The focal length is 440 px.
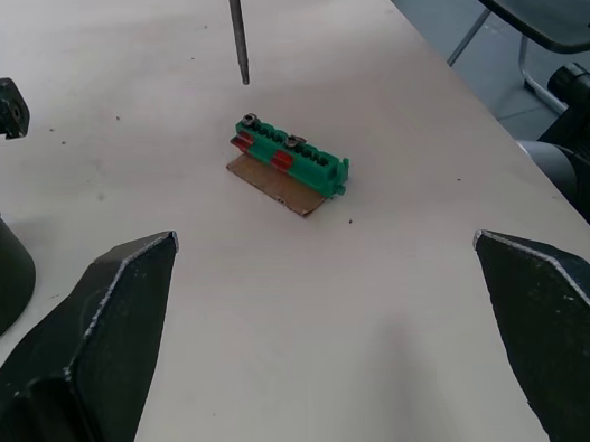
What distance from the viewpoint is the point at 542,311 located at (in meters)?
0.076

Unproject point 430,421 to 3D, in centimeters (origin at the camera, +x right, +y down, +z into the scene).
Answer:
(3.6, 5.3, 11.6)

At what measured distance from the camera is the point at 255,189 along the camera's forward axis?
169 mm

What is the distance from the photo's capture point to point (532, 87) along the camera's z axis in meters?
1.250

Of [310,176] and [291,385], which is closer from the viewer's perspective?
[291,385]

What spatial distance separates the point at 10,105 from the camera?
108mm

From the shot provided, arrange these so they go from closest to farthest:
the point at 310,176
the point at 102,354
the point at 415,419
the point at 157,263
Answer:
the point at 102,354, the point at 157,263, the point at 415,419, the point at 310,176

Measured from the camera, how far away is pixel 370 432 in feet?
0.374

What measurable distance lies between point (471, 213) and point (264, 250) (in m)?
0.076

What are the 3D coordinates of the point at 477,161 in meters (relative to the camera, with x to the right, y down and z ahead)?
(0.073, -0.024, 0.177)

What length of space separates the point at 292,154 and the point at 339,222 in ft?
0.098

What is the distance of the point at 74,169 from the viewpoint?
6.91 inches

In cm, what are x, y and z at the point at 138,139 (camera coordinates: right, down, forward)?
(-6.6, -3.5, 18.7)

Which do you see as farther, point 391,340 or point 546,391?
point 391,340

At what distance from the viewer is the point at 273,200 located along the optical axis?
16.5 cm

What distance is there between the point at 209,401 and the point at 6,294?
0.069 m

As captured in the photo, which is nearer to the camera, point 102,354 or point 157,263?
point 102,354

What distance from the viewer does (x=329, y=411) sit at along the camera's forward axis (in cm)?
11.8

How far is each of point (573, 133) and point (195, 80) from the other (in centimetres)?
48.3

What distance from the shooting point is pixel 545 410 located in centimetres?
7.5

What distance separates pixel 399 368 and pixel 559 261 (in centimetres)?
6.4

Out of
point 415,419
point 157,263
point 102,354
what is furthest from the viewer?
point 415,419

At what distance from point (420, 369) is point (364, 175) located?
0.256ft
